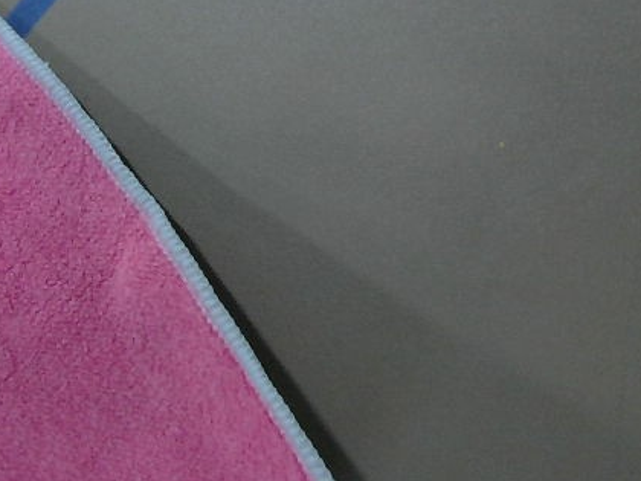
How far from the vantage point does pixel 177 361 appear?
0.204 m

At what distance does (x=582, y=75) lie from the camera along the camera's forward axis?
0.186m

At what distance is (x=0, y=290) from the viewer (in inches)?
8.65

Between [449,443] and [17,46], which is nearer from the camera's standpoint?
[449,443]

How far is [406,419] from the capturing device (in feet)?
0.661

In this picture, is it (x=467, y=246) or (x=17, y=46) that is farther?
(x=17, y=46)

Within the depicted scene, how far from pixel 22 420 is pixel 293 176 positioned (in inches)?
4.36

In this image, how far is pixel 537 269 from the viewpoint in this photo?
191mm

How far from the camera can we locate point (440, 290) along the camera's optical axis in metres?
0.198

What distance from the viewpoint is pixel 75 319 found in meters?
0.212

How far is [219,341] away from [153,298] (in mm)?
24

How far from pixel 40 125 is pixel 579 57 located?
0.538 feet

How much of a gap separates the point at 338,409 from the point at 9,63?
15.4 centimetres

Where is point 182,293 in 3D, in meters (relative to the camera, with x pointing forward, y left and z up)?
(0.208, 0.041, -0.016)

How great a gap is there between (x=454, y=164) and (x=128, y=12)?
0.370 ft

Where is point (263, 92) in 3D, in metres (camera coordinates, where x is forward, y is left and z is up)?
(0.209, 0.017, 0.044)

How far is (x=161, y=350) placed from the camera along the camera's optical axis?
0.674 ft

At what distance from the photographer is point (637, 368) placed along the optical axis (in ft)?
0.609

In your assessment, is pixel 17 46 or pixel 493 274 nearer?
pixel 493 274

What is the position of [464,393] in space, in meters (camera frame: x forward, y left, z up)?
(0.197, -0.040, -0.042)

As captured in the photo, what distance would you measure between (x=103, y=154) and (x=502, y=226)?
0.123m
